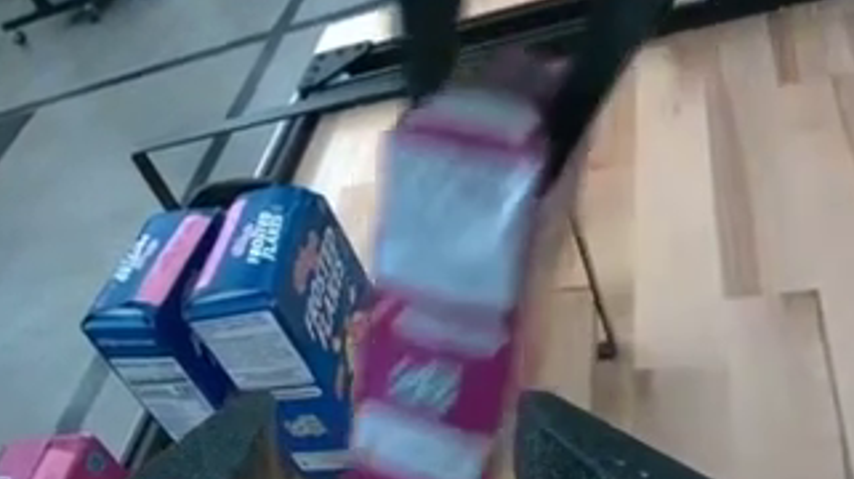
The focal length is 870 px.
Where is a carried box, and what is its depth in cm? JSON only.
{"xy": [432, 323], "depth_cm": 20.4}
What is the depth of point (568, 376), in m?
0.393
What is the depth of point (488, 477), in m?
0.209
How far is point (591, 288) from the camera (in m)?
0.419
